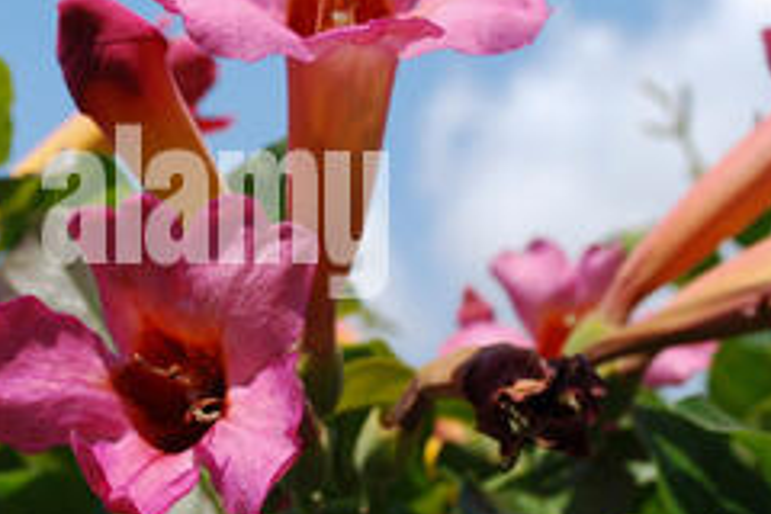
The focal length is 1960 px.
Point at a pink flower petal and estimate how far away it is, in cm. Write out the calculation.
Pixel: (200, 277)
Edge pixels: (75, 239), (303, 303)
Span in pixels = √((303 − 75)² + (303 − 239)²) = 237 px
Real span ≈ 3.5 cm
Depth = focal length × real span ÷ span in pixels = 1960 × 3.5 ÷ 237 = 28.9 cm
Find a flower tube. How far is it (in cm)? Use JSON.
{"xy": [342, 27], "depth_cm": 32.1}
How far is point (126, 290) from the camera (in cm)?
29.9
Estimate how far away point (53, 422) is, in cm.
29.2
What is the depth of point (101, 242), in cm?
29.3
